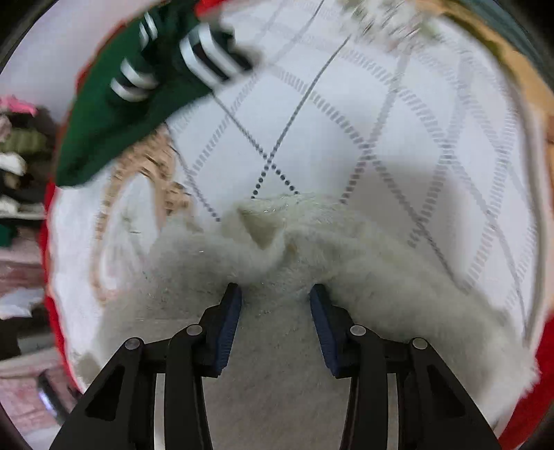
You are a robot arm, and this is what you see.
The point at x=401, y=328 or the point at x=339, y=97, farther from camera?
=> The point at x=339, y=97
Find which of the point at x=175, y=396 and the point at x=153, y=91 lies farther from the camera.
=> The point at x=153, y=91
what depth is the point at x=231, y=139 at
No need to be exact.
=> ~15 centimeters
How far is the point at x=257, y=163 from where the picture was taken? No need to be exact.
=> ~15 centimeters
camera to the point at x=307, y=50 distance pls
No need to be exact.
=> ~15 centimeters
